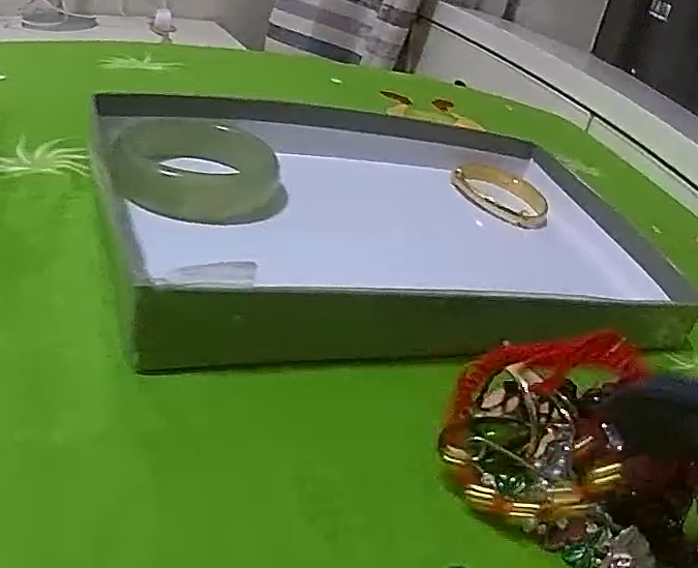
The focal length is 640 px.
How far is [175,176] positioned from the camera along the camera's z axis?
0.258 metres

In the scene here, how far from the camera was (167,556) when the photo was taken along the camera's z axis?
14.1 centimetres

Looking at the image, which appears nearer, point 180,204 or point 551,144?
point 180,204

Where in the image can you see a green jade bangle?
(196, 172)

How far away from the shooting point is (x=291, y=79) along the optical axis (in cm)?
50.5

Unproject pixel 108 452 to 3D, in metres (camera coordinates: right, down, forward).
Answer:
(-0.065, 0.045, 0.160)

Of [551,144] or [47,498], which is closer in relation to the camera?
[47,498]

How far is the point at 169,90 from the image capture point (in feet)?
1.354

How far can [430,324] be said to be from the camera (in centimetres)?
22.5

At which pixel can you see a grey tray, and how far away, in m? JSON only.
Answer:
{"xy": [395, 331], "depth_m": 0.220}

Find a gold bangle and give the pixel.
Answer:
[502, 195]

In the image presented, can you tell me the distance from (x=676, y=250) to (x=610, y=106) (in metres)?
0.285

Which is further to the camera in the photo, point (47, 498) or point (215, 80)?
point (215, 80)

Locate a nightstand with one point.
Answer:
(103, 32)

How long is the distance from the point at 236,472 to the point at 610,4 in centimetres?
127.1

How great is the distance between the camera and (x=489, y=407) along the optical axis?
201mm

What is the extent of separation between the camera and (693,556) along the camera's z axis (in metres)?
0.185

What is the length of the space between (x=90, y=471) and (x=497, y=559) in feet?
0.391

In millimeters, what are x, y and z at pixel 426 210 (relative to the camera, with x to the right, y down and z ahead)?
(42, -40, 344)

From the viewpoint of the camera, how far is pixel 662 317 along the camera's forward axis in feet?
0.955

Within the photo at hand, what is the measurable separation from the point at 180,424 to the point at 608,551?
0.449 ft
